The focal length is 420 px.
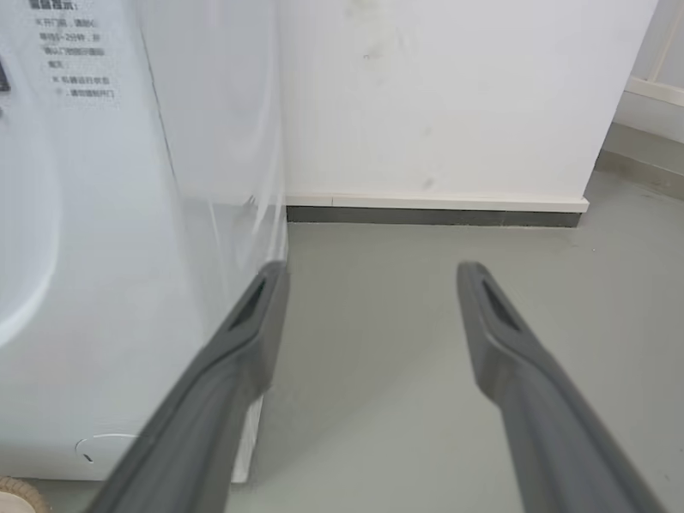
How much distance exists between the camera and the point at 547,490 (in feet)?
0.207

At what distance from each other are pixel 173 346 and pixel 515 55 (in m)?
0.760

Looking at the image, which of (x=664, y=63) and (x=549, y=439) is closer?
(x=549, y=439)

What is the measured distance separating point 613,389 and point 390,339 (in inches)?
13.74

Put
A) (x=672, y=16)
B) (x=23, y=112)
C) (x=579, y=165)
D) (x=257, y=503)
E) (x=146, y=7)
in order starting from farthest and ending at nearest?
1. (x=672, y=16)
2. (x=579, y=165)
3. (x=257, y=503)
4. (x=23, y=112)
5. (x=146, y=7)

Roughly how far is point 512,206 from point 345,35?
1.660ft

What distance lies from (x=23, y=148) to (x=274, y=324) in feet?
0.843

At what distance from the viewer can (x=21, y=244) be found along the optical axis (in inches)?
12.26

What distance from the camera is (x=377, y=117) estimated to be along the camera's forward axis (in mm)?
843

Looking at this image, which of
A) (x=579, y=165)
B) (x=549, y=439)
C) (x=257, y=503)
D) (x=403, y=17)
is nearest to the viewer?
(x=549, y=439)

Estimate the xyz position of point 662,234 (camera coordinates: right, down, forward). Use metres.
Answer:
(0.763, -0.053, 0.953)

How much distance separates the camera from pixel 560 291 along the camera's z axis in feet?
2.616

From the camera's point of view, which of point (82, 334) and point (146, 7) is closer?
point (146, 7)

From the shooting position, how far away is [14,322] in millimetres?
341

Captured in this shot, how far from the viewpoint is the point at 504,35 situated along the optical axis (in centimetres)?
74.1

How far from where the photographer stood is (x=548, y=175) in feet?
2.943

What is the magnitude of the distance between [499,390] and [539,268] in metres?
0.857

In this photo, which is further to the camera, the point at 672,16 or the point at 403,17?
the point at 672,16

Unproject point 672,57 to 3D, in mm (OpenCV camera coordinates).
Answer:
(994, -599, 1180)

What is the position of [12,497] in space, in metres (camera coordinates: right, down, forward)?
(-0.286, 0.210, 0.375)

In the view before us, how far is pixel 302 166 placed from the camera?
0.916m

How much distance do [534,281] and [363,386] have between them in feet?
1.386

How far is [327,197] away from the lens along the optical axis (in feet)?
3.109
